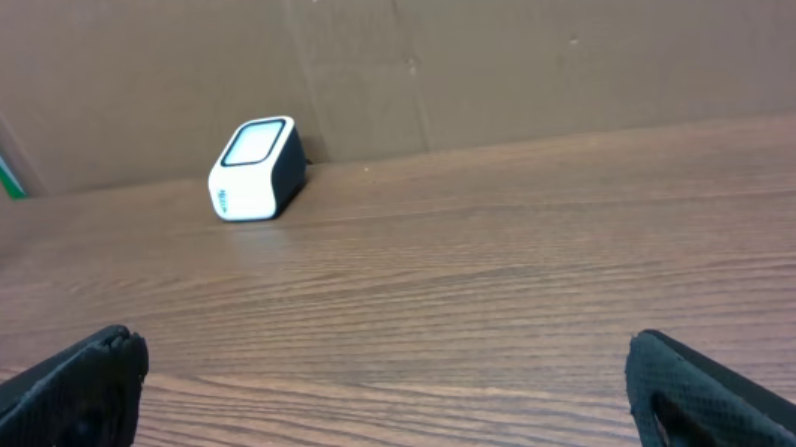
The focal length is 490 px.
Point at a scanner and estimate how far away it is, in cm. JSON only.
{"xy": [253, 168], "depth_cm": 57.1}
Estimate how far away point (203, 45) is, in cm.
67.7
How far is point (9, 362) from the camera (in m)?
0.446
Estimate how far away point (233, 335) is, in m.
0.406
